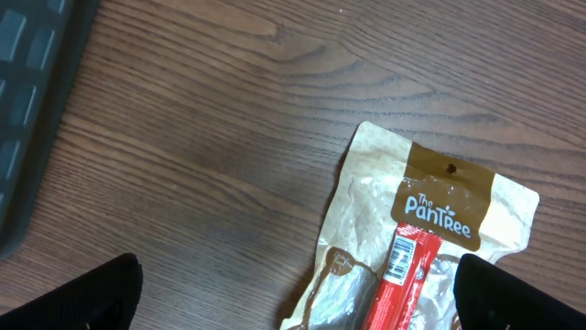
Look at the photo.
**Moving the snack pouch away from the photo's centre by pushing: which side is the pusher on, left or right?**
left

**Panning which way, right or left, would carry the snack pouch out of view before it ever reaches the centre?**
left

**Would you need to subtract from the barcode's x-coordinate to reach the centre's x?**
yes

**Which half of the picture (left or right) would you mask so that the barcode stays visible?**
left

